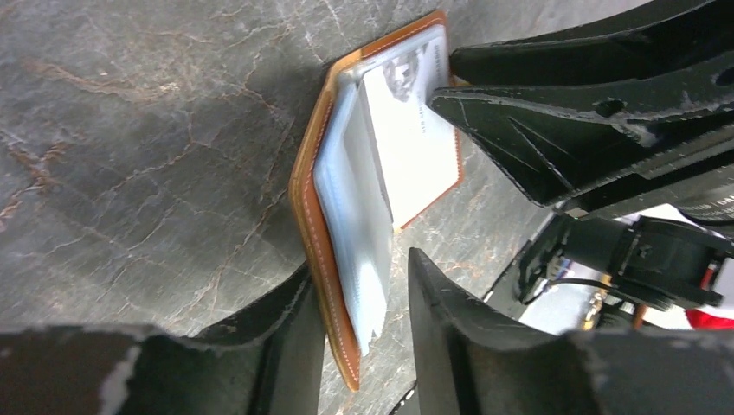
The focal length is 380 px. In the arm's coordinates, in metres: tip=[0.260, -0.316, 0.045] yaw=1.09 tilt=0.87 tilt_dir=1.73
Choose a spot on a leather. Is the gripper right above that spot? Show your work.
Leather: pixel (301, 190)
Going straight down, the gripper lands at: (368, 255)
Gap right in the image ≈ -0.034 m
Gap up in the image ≈ 0.039 m
Image right, in the arm's axes = (cos(yaw), sin(yaw)) = (cos(1.09), sin(1.09)) = (0.462, 0.887)
Image up, in the arm's axes = (-sin(yaw), cos(yaw)) = (-0.887, 0.462)
Move = gap right · image right + gap up · image up = -0.034 · (0.462, 0.887) + 0.039 · (-0.887, 0.462) = (-0.050, -0.012) m
New position = tip + move = (0.260, -0.316) + (-0.050, -0.012) = (0.210, -0.328) m
Distance to move = √((-0.050)² + (-0.012)²) = 0.051 m
Lined up (within 0.02 m)? 0.051 ≥ 0.02, so no
